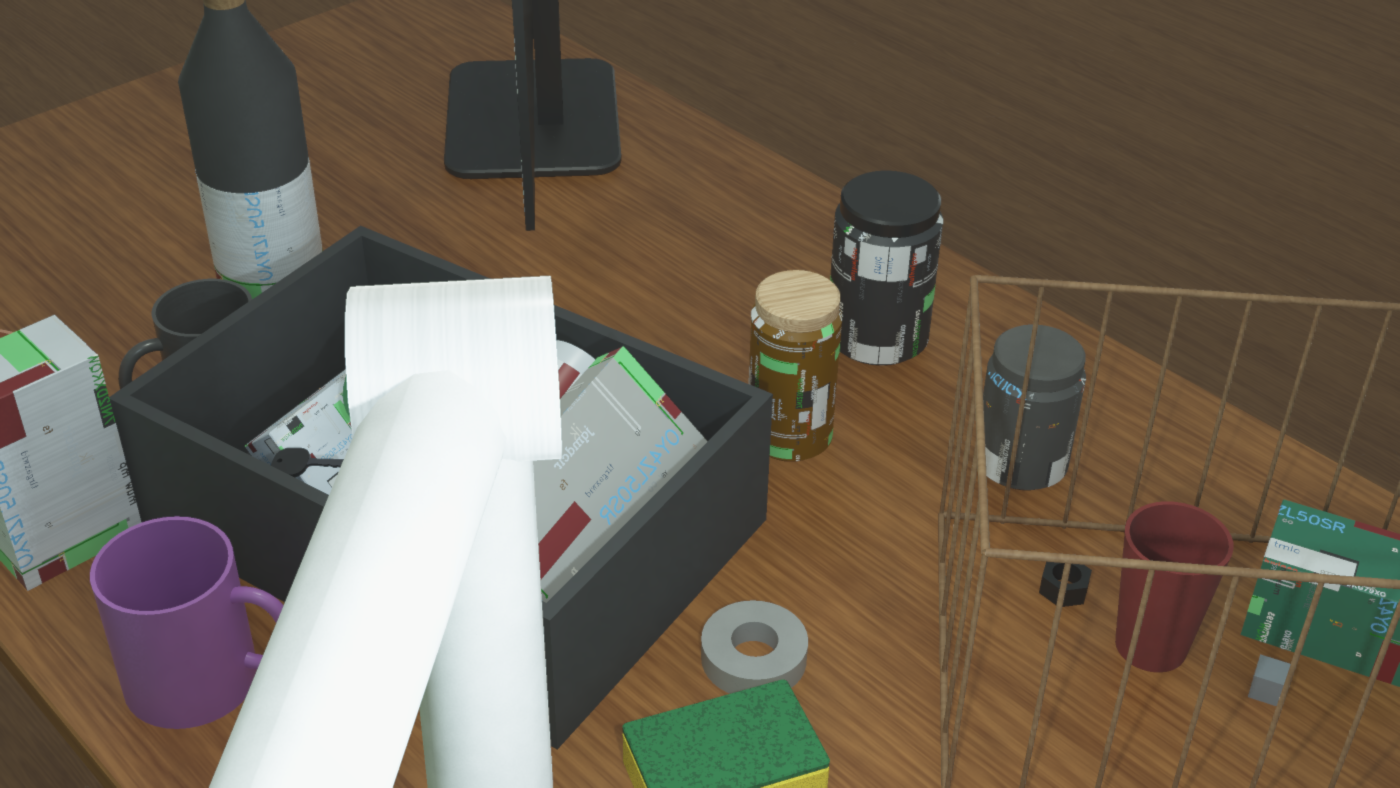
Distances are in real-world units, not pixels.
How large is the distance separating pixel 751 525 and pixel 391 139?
0.654m

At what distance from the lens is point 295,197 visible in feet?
4.476

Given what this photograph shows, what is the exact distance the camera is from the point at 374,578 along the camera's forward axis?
1.963 feet

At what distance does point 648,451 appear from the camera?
117.7 centimetres

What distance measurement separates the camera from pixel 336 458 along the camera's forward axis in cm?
124.0

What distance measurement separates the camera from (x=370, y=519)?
61.4 centimetres

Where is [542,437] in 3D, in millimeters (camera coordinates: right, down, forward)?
(-61, 17, 677)

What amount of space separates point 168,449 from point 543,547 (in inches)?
11.02

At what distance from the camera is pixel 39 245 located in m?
1.553

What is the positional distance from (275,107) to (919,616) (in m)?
0.610

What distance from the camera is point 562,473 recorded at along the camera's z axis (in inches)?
44.79

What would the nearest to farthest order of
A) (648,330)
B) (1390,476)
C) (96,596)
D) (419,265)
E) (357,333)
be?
1. (357,333)
2. (96,596)
3. (419,265)
4. (648,330)
5. (1390,476)

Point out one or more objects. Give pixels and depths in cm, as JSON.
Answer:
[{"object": "mug", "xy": [187, 641], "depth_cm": 108.1}, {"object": "cup", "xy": [1169, 590], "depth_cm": 111.6}]

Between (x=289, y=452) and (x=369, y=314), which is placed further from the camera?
(x=289, y=452)

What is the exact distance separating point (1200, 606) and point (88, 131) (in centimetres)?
116.3

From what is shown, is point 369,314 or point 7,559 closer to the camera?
point 369,314

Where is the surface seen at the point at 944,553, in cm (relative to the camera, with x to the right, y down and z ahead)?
(17.5, 11.4, 124.0)

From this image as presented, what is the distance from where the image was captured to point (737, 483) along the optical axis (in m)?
1.215
